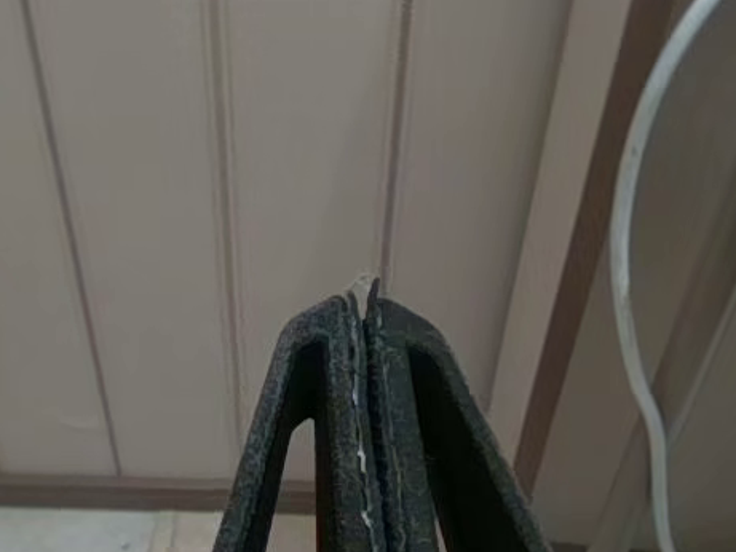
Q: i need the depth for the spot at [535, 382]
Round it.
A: Approximately 64 cm.
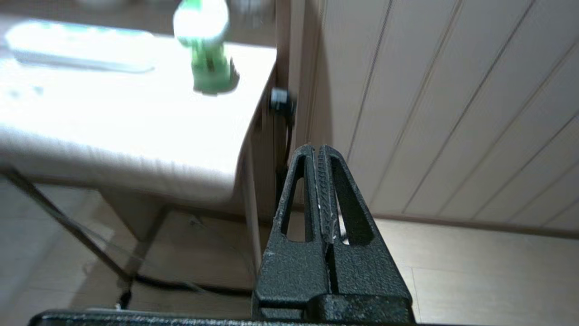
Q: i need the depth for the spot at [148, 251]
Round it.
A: Approximately 98 cm.
